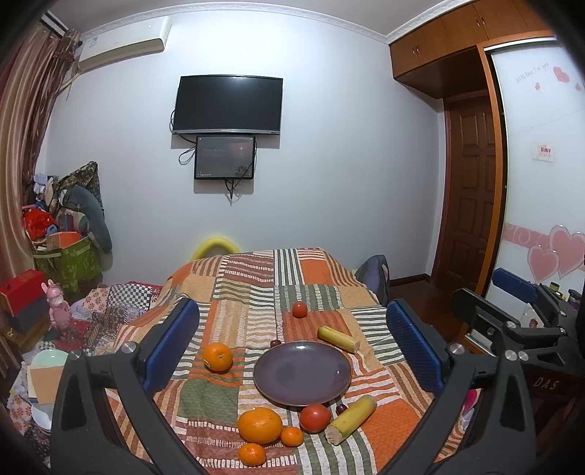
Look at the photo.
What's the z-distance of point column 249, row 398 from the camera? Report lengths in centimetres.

around 32.0 cm

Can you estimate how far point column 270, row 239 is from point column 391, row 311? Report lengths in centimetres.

around 154.4 cm

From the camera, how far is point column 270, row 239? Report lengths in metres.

around 1.632 m

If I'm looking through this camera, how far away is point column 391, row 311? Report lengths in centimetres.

around 10.4 cm

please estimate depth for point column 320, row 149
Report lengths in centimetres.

around 156.5 cm

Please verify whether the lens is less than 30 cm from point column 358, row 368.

no

